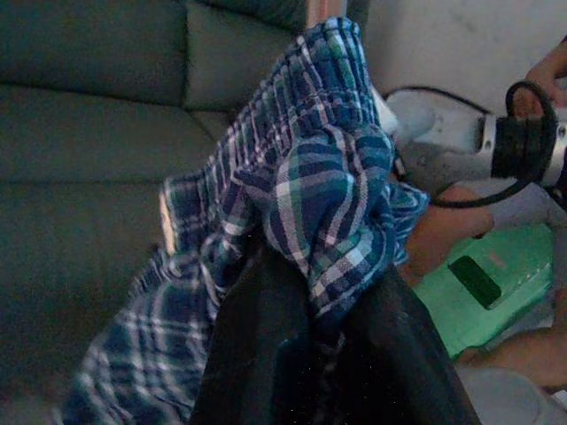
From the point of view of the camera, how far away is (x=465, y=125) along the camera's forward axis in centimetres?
30.1

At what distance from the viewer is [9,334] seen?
453mm

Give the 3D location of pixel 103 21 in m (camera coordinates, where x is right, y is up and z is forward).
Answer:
(-0.417, 0.432, 0.807)

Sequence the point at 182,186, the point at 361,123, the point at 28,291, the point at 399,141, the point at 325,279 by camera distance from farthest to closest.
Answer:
the point at 28,291 > the point at 399,141 > the point at 182,186 > the point at 361,123 > the point at 325,279

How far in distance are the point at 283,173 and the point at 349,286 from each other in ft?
0.079

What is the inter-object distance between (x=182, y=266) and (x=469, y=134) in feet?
0.909

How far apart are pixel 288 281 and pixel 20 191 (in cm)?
59.4

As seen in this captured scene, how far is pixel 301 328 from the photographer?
0.057 metres

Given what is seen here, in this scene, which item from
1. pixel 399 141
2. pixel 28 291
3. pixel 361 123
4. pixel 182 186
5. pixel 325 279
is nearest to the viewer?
pixel 325 279

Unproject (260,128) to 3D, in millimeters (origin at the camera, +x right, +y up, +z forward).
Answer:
(-8, 26, 115)

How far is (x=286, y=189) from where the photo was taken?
0.215ft

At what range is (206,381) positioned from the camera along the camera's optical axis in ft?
0.190

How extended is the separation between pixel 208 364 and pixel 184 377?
4.1 cm

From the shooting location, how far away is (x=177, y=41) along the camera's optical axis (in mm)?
895

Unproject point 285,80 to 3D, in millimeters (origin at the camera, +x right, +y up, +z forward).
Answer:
(0, 37, 102)

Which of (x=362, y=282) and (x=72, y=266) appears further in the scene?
(x=72, y=266)

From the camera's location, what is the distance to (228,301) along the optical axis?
0.066 metres

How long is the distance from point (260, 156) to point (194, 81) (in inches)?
35.89

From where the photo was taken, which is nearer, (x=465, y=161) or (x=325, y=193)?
(x=325, y=193)

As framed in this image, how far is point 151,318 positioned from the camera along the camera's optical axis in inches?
3.99

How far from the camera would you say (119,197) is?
1.932 ft

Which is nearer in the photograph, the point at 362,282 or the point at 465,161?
the point at 362,282

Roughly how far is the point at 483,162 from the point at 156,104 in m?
0.807
